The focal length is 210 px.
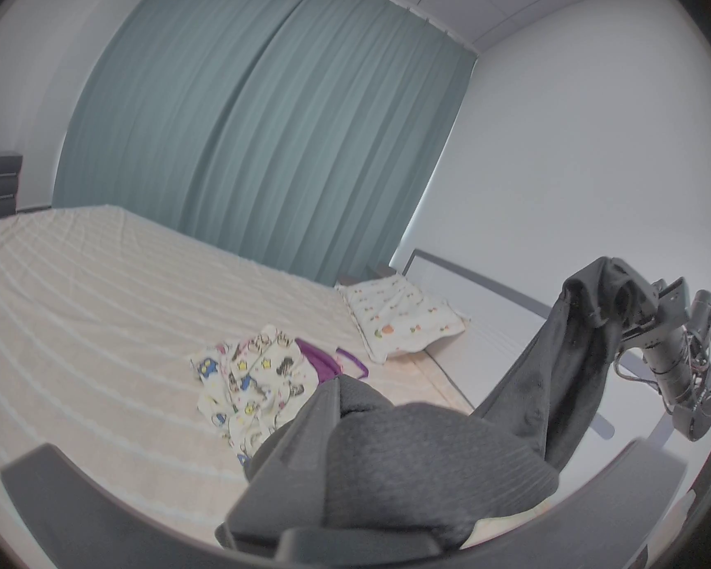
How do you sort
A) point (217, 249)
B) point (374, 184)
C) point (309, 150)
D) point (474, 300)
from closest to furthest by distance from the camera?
point (474, 300) → point (217, 249) → point (309, 150) → point (374, 184)

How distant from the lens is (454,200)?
121.9 centimetres

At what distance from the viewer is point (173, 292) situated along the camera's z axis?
55.3cm

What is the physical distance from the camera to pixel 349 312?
1109 mm

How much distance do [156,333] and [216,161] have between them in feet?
4.47

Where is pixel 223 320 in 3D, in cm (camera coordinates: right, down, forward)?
(-39.9, 11.2, 57.4)

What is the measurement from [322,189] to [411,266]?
2.717 ft

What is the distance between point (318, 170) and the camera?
1382 mm

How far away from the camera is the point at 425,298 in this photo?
1.03 metres

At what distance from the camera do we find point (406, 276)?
1.39 metres

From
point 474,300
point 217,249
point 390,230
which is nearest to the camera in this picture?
point 474,300

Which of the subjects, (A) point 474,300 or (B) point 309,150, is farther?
(B) point 309,150

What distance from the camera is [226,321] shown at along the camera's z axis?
57.9 cm

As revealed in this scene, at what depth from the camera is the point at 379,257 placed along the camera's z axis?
1.76m

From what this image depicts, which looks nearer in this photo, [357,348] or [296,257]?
[357,348]

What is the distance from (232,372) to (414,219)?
5.184ft

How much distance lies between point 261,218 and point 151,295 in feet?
3.50

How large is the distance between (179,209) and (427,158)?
193.8cm

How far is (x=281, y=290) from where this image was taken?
38.76 inches

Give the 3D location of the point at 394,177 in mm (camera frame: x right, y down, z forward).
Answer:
(306, -821, 1533)

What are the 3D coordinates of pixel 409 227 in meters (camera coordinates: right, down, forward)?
(0.431, -0.451, 1.642)

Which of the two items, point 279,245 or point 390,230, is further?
point 390,230

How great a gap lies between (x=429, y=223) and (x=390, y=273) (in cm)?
44.6
